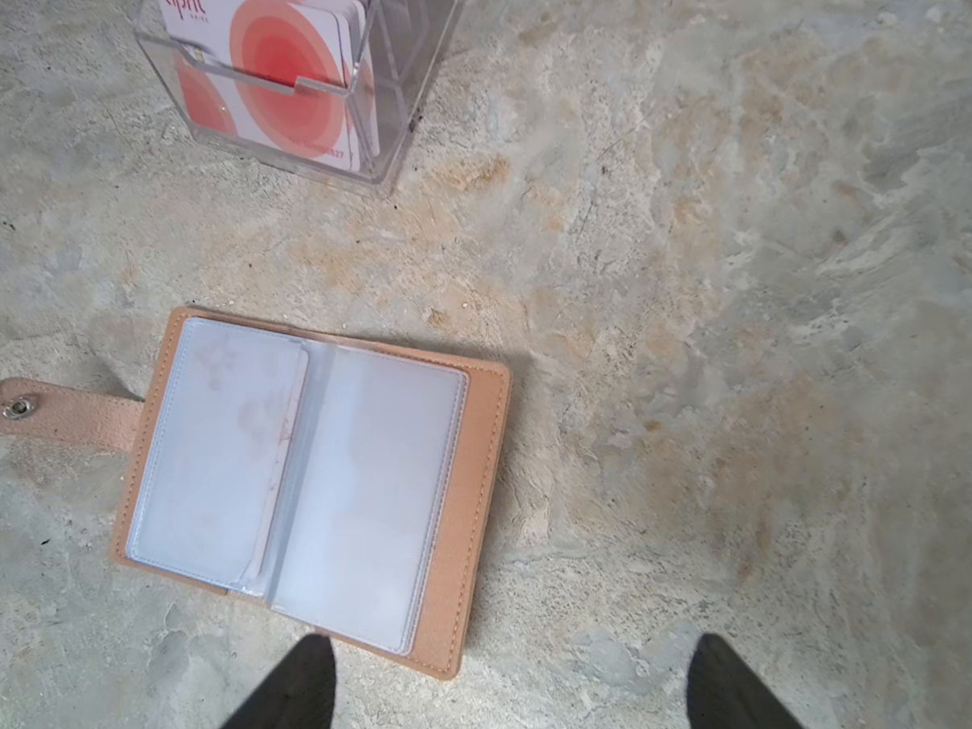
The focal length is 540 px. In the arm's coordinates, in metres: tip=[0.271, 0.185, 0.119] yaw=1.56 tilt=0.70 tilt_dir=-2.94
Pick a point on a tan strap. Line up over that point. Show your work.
Tan strap: at (38, 409)
Where the gripper would land: (558, 567)
Error right in the image ≈ -0.232 m
Error up in the image ≈ 0.057 m
Image right, in the arm's axes = (cos(yaw), sin(yaw)) = (cos(1.56), sin(1.56)) = (0.011, 1.000)
Image up, in the arm's axes = (-sin(yaw), cos(yaw)) = (-1.000, 0.011)
Move = error right · image right + error up · image up = -0.232 · (0.011, 1.000) + 0.057 · (-1.000, 0.011) = (-0.060, -0.231) m
Target = tip + move = (0.271, 0.185) + (-0.060, -0.231) = (0.211, -0.046) m
Length of the move = √((-0.060)² + (-0.231)²) = 0.239 m
Lined up to begin with (within 0.02 m)? 0.239 ≥ 0.02, so no
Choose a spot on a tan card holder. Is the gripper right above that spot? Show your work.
Tan card holder: at (315, 450)
Where the gripper would land: (558, 567)
Error right in the image ≈ -0.095 m
Error up in the image ≈ 0.040 m
Image right, in the arm's axes = (cos(yaw), sin(yaw)) = (cos(1.56), sin(1.56)) = (0.011, 1.000)
Image up, in the arm's axes = (-sin(yaw), cos(yaw)) = (-1.000, 0.011)
Move = error right · image right + error up · image up = -0.095 · (0.011, 1.000) + 0.040 · (-1.000, 0.011) = (-0.041, -0.095) m
Target = tip + move = (0.271, 0.185) + (-0.041, -0.095) = (0.230, 0.090) m
Length of the move = √((-0.041)² + (-0.095)²) = 0.103 m
Lined up (within 0.02 m)? 0.103 ≥ 0.02, so no
